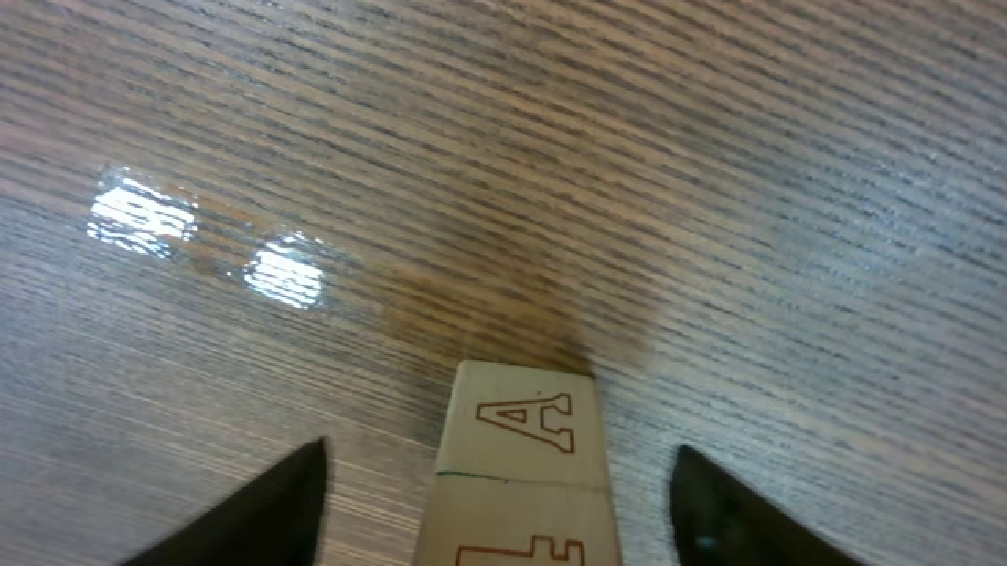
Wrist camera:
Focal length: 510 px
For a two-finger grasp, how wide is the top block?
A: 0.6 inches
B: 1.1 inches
B
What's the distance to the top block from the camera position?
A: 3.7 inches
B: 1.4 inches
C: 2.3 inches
A
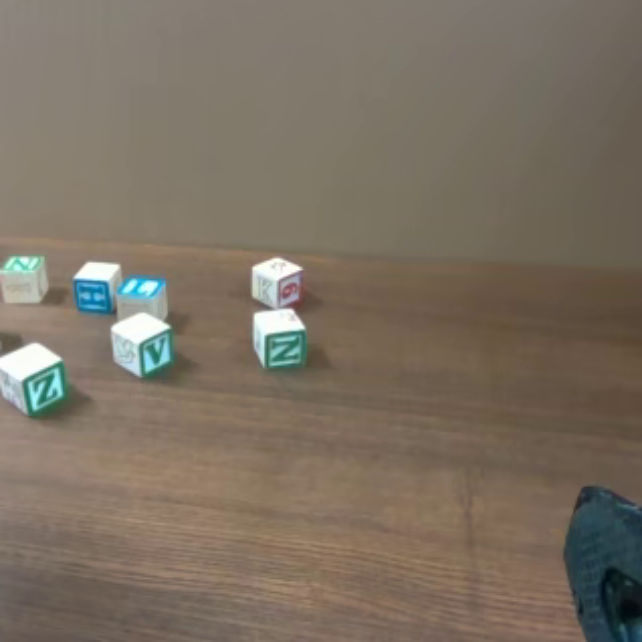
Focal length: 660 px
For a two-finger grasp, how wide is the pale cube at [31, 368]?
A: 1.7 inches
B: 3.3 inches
A
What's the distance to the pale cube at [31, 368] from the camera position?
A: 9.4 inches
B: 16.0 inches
B
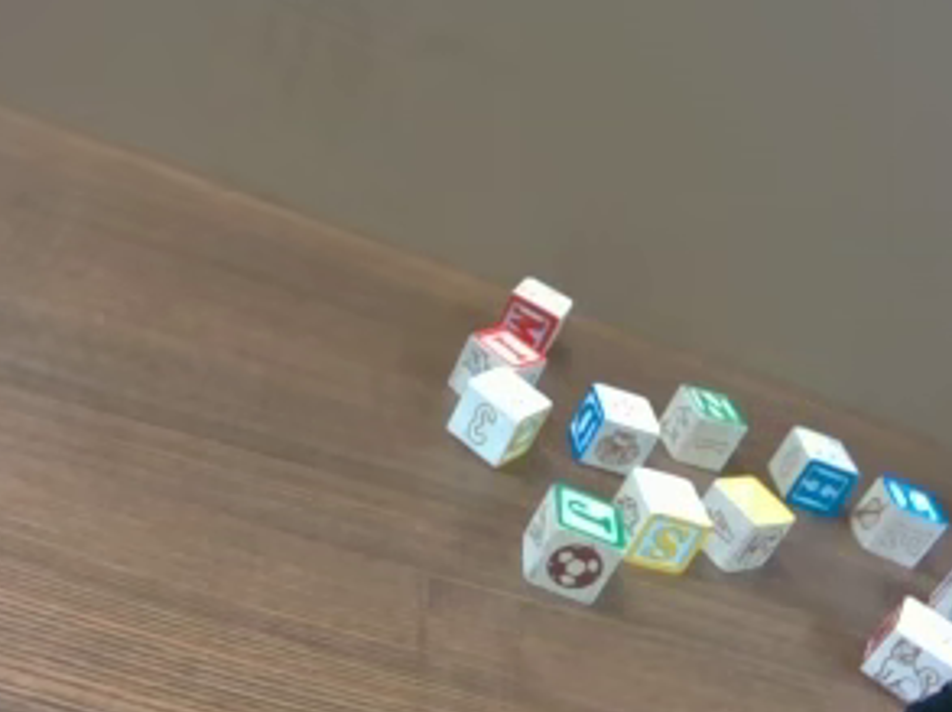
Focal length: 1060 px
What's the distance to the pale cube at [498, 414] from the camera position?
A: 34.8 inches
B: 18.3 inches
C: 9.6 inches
B
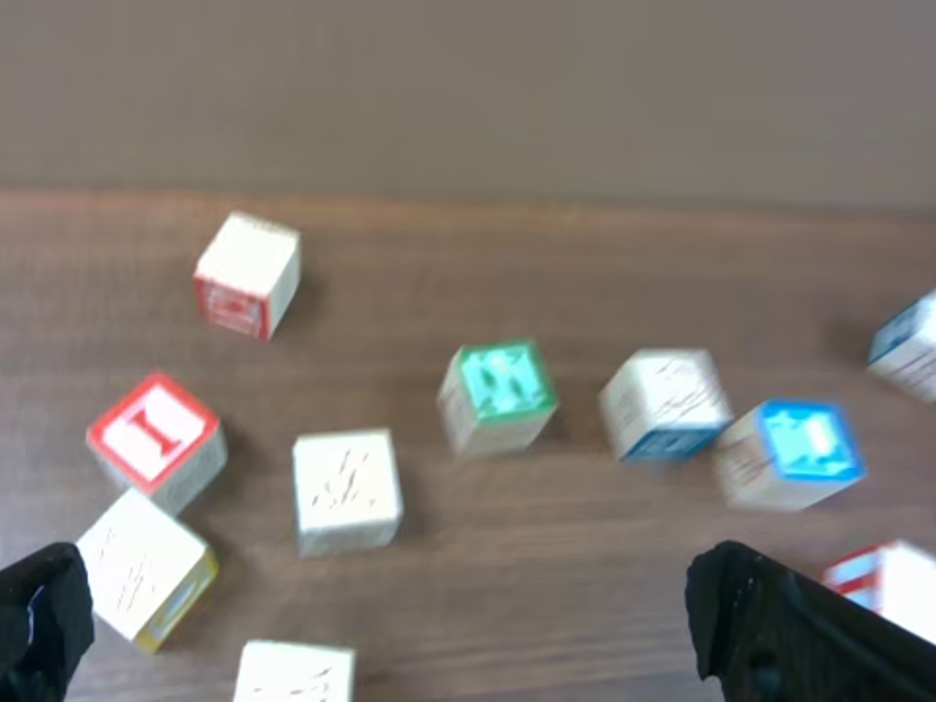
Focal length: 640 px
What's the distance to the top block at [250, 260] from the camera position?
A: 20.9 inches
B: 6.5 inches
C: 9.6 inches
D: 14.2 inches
C
